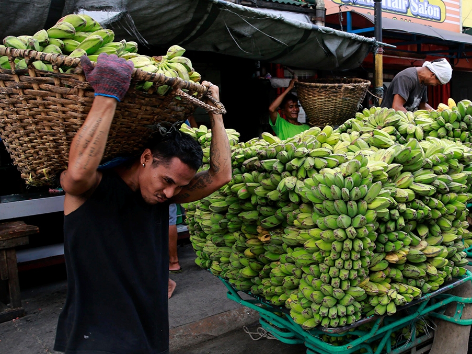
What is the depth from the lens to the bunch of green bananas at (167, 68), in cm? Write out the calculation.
Edge pixels: (120, 55), (200, 79)
Real span across the view ≈ 34.3 cm
Span in the image = √((200 − 120)² + (79 − 55)²) = 84 px
Focal length ≈ 470 px
Distance from the camera = focal length × real span ÷ span in the image = 470 × 34.3 ÷ 84 = 191.9 cm
